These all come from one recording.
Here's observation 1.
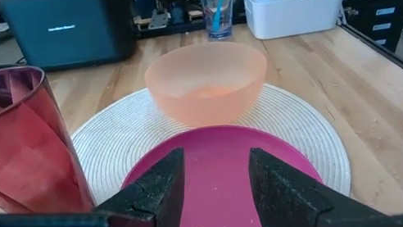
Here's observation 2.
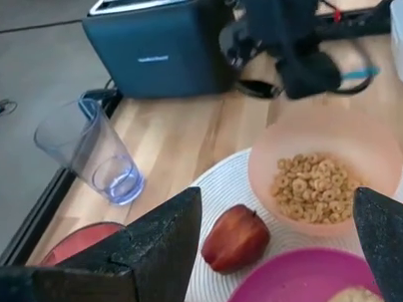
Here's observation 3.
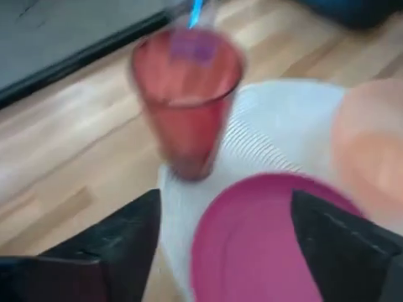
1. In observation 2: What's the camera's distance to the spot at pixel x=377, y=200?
About 87 mm
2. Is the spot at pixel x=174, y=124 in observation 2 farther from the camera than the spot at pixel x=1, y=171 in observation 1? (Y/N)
Y
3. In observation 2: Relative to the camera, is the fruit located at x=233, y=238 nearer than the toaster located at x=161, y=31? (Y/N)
Y
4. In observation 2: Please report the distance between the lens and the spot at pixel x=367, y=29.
About 574 mm
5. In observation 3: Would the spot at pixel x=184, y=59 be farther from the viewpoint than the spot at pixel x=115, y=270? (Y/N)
Y
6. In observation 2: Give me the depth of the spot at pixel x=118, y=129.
About 627 mm
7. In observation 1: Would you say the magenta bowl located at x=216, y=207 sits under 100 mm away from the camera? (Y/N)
N
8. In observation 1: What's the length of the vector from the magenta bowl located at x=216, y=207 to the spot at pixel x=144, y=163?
About 91 mm
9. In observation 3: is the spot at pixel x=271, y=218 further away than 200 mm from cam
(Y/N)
Y
